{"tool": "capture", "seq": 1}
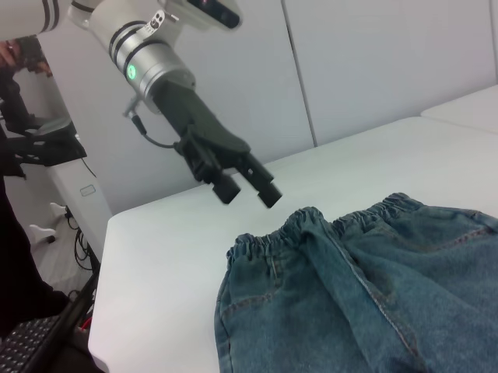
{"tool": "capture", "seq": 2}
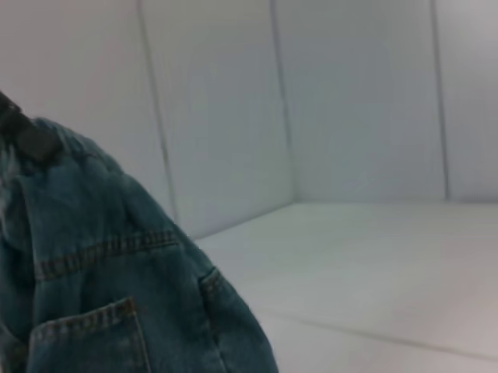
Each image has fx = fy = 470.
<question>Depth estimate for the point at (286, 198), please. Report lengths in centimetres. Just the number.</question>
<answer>112.8</answer>
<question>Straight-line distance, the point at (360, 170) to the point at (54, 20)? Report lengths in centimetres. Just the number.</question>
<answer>68.8</answer>
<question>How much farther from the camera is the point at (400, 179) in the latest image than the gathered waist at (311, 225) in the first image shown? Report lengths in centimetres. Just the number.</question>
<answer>54.3</answer>
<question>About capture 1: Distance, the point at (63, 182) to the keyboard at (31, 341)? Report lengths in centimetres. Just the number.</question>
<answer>91.2</answer>
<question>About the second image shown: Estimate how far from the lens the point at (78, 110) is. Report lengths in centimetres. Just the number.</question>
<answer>74.5</answer>
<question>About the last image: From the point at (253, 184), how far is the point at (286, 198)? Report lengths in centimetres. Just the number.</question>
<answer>11.8</answer>
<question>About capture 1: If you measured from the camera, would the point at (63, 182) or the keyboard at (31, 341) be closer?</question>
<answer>keyboard at (31, 341)</answer>
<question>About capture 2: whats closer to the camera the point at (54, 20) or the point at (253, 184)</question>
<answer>point at (54, 20)</answer>
